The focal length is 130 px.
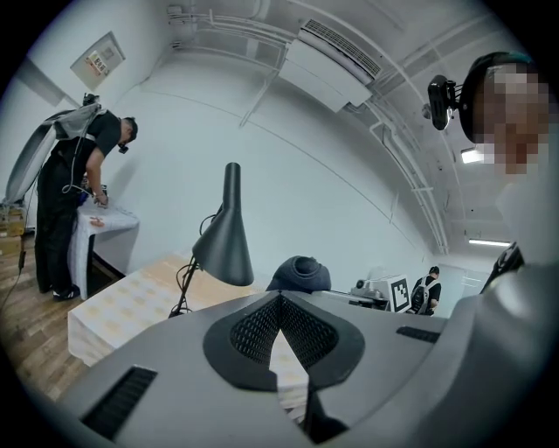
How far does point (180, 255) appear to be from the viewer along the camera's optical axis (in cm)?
75.0

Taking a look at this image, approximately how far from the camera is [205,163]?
110.3cm

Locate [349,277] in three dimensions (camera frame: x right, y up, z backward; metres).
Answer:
(0.994, -0.736, -1.643)

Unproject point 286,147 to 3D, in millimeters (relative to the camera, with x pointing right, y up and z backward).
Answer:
(81, 862, -1335)

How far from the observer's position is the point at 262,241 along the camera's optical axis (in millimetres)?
1275

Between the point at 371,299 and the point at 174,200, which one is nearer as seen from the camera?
the point at 371,299

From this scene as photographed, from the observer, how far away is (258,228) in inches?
49.68

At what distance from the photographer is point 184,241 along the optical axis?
1059 mm

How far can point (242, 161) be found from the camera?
120.5 cm

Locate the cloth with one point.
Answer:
(300,273)

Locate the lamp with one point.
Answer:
(225, 245)

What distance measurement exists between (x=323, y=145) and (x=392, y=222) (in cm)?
181.2

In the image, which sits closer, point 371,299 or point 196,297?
point 371,299

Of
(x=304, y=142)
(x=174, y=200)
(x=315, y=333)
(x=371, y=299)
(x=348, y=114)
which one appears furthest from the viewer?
(x=348, y=114)

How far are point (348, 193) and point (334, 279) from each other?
1.13 m

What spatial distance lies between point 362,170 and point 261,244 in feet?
5.83

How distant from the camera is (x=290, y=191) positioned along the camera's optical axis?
1356 mm

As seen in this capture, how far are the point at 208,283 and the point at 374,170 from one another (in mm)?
2557

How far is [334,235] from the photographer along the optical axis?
5.048 ft
